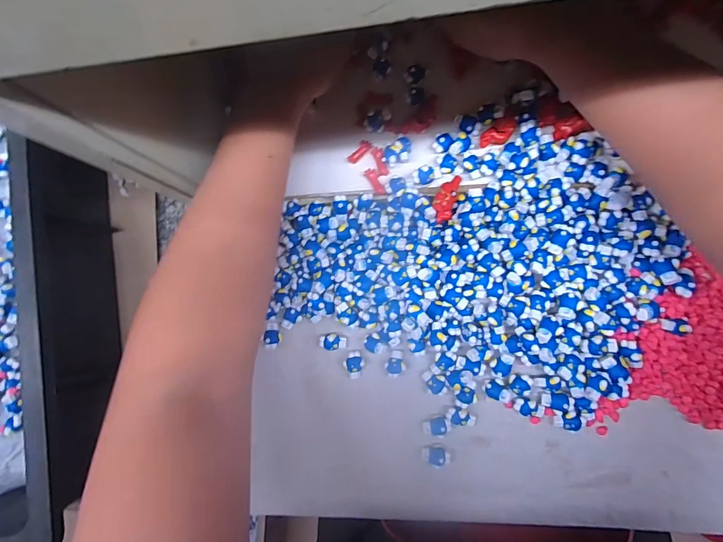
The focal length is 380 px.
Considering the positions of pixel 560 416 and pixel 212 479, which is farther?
pixel 560 416

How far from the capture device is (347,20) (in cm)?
11.5

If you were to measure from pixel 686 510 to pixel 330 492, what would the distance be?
25.8 centimetres

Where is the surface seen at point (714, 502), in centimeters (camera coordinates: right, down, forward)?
(24.4, 16.0, 26.6)

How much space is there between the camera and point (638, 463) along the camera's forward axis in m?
0.279

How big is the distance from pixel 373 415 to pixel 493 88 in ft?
0.935

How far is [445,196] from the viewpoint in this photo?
0.958 feet

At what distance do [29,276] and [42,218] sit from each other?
0.042 meters

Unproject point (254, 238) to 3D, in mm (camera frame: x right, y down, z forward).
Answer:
(-70, -21, 251)

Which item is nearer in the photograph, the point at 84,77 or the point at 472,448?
the point at 84,77

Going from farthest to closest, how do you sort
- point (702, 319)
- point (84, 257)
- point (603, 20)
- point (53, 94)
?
point (84, 257)
point (702, 319)
point (603, 20)
point (53, 94)

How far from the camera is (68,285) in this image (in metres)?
0.282

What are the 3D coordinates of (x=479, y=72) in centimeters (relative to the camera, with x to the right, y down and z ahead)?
(9.6, -16.1, 31.3)

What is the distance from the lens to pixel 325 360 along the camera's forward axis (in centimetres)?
32.5

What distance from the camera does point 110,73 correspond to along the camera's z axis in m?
0.203

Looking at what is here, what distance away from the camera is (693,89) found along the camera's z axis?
20.3 centimetres

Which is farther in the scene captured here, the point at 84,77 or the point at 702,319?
the point at 702,319

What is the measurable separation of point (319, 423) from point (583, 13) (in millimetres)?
348

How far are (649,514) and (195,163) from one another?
0.411 m

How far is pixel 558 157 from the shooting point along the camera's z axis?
0.284 m

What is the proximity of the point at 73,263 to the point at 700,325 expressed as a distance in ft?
1.517

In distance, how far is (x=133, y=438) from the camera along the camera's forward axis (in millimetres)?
191

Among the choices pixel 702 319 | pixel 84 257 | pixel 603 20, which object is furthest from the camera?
pixel 84 257
